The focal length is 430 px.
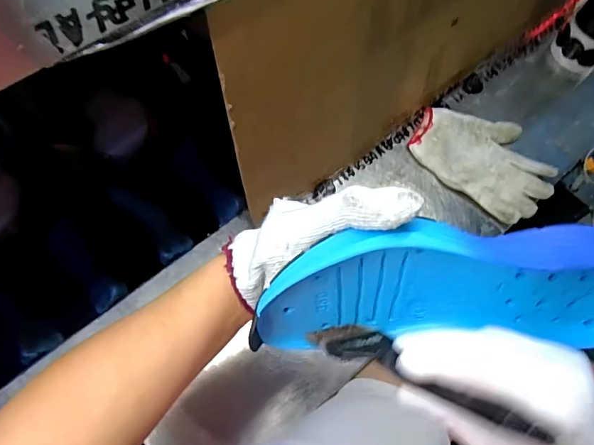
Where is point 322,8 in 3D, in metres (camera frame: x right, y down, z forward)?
(0.018, -0.154, 0.313)

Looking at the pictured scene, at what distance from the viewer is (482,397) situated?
0.209 meters

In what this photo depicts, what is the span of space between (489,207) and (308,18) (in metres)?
0.373

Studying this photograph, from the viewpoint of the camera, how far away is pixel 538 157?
23.46 inches

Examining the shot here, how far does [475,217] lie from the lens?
22.26 inches

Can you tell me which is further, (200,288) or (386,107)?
(386,107)

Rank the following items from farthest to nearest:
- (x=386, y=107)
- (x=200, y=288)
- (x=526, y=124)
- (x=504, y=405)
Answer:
1. (x=526, y=124)
2. (x=386, y=107)
3. (x=200, y=288)
4. (x=504, y=405)

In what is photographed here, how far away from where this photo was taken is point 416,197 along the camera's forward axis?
23.1 centimetres

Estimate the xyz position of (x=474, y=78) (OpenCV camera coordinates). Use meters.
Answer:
(0.263, -0.213, 0.635)

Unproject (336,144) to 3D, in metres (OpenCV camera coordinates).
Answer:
(0.047, -0.092, 0.508)

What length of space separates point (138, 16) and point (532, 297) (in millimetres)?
290

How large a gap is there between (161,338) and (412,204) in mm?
172

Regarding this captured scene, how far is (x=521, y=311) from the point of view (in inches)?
11.07

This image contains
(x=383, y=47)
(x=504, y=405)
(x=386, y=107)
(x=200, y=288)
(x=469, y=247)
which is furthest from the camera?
(x=386, y=107)

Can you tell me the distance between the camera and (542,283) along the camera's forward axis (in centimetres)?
26.8

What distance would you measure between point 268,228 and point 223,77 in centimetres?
12.7

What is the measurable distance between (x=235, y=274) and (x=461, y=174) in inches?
16.08

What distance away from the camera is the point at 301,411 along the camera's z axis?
0.466 meters

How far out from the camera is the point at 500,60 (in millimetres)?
647

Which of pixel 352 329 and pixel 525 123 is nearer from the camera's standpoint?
pixel 352 329

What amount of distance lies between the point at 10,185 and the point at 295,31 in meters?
0.405

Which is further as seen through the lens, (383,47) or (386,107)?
(386,107)

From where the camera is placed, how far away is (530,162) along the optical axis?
22.67 inches
